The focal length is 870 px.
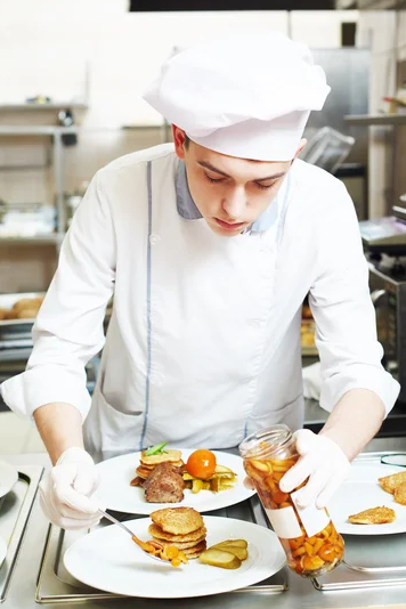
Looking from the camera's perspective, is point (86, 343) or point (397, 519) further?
point (86, 343)

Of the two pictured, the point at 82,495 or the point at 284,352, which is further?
the point at 284,352

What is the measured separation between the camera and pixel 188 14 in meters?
5.81

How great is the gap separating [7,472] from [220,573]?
0.51m

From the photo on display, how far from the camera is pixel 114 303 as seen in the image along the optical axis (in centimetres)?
161

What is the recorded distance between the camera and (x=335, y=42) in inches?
226

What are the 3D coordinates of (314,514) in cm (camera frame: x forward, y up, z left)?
(105, -26, -13)

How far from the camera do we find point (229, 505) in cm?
135

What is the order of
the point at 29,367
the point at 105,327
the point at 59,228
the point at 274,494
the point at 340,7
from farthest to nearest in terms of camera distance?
the point at 59,228 > the point at 105,327 > the point at 340,7 > the point at 29,367 > the point at 274,494

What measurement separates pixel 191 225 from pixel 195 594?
0.73 meters

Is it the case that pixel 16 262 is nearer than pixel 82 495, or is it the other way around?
pixel 82 495

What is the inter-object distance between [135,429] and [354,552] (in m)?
0.61

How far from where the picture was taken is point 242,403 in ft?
5.39

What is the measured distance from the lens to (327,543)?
1059 mm

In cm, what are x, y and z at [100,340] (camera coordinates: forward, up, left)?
(156, -6, 18)

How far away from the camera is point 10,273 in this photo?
19.5 feet

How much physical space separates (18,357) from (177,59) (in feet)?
7.25

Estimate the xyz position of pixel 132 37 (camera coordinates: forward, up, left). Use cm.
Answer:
(576, 177, 46)

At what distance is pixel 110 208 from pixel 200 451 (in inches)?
18.3

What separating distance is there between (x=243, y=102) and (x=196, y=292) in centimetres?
46

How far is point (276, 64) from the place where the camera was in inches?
47.6

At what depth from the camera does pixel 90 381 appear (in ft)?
11.5

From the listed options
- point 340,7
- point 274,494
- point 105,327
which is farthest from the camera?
point 105,327
